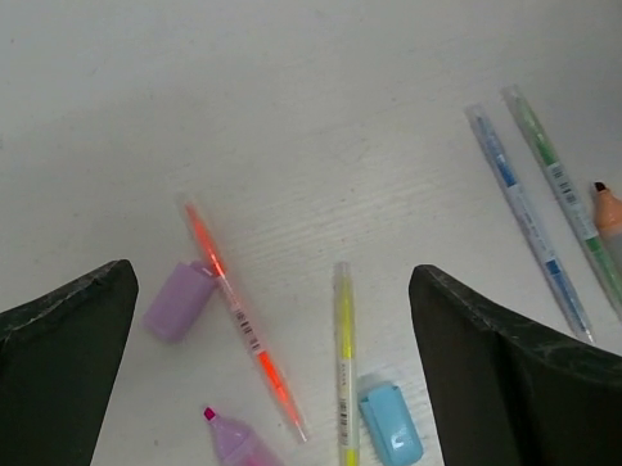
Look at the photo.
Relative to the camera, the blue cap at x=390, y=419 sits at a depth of 27.3cm.
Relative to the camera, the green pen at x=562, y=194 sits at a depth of 30.4cm.
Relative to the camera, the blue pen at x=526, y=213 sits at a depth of 30.1cm.
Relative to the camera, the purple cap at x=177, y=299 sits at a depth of 27.3cm.
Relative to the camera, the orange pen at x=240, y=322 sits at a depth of 28.9cm.
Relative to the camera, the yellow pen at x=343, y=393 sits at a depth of 28.3cm.
